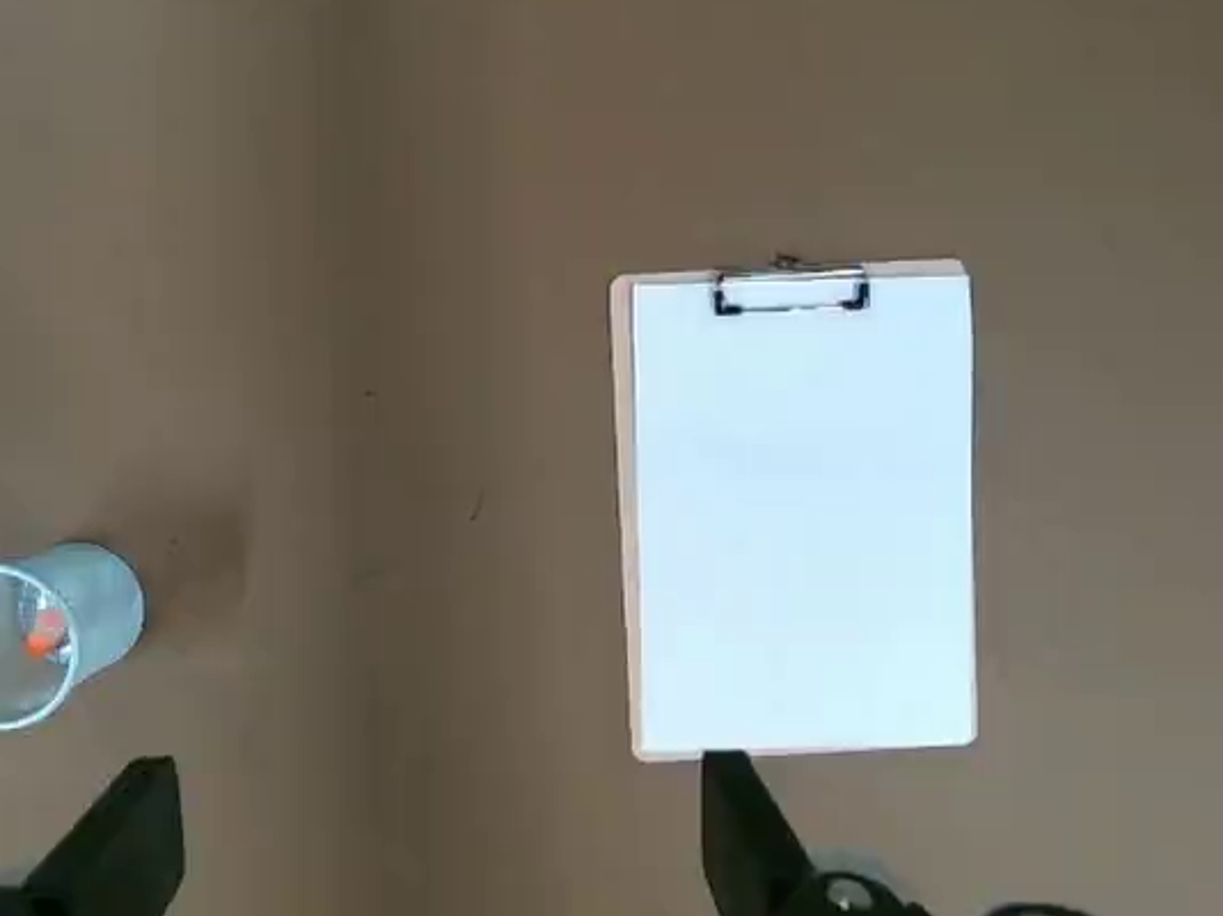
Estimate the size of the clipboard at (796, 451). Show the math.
Actual span ≈ 31.6 cm
Edge pixels: (789, 259), (807, 751)
Span in the image = √((807 − 789)² + (751 − 259)²) = 492 px
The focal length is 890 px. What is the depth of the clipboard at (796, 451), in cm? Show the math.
Distance from the camera = focal length × actual span ÷ span in the image = 890 × 31.6 ÷ 492 = 57.2 cm
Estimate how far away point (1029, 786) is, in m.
0.57
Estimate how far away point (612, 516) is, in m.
0.56
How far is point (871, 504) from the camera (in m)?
0.56
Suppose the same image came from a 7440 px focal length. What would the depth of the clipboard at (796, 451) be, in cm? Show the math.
Distance from the camera = focal length × actual span ÷ span in the image = 7440 × 31.6 ÷ 492 = 477.9 cm
